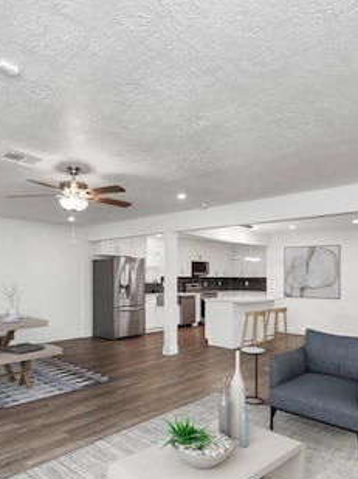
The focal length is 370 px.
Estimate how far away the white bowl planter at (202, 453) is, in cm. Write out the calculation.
Endpoints: (179, 459), (233, 445)
Actual size ≈ 28.6 cm
Apparent size = √((233 − 179)² + (459 − 445)²) = 56 px
Depth = focal length × actual size ÷ apparent size = 370 × 28.6 ÷ 56 = 189.0 cm
